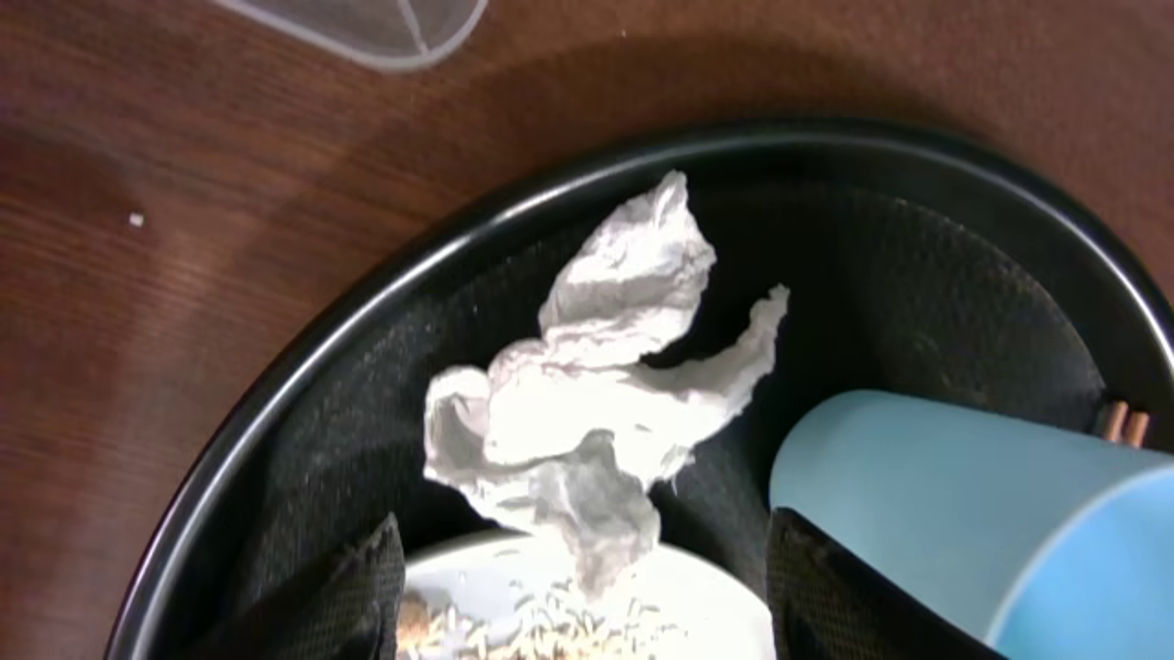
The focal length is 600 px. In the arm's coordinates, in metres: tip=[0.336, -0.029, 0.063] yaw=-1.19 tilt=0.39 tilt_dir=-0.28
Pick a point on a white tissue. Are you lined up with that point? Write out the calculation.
White tissue: at (556, 431)
Going straight down, the gripper lands at: (531, 433)
Error right in the image ~ 0.007 m
Error up in the image ~ -0.001 m
Image right, in the arm's axes = (cos(yaw), sin(yaw)) = (cos(-1.19), sin(-1.19)) = (0.372, -0.928)
Image up, in the arm's axes = (-sin(yaw), cos(yaw)) = (0.928, 0.372)
Move = error right * image right + error up * image up = 0.007 * (0.372, -0.928) + (-0.001) * (0.928, 0.372) = (0.002, -0.007) m
New position = tip + move = (0.336, -0.029) + (0.002, -0.007) = (0.338, -0.036) m
Distance to move = sqrt(0.002**2 + (-0.007)**2) = 0.007 m
Lined up (within 0.02 m)? 0.007 < 0.02, so yes
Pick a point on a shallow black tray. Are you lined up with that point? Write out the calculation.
Shallow black tray: at (976, 301)
Going straight down, the gripper lands at: (531, 433)
Error right in the image ~ 0.153 m
Error up in the image ~ 0.029 m
Image right, in the arm's axes = (cos(yaw), sin(yaw)) = (cos(-1.19), sin(-1.19)) = (0.372, -0.928)
Image up, in the arm's axes = (-sin(yaw), cos(yaw)) = (0.928, 0.372)
Move = error right * image right + error up * image up = 0.153 * (0.372, -0.928) + 0.029 * (0.928, 0.372) = (0.084, -0.131) m
New position = tip + move = (0.336, -0.029) + (0.084, -0.131) = (0.420, -0.160) m
Distance to move = sqrt(0.084**2 + (-0.131)**2) = 0.156 m
Lined up (within 0.02 m)? 0.156 >= 0.02, so no
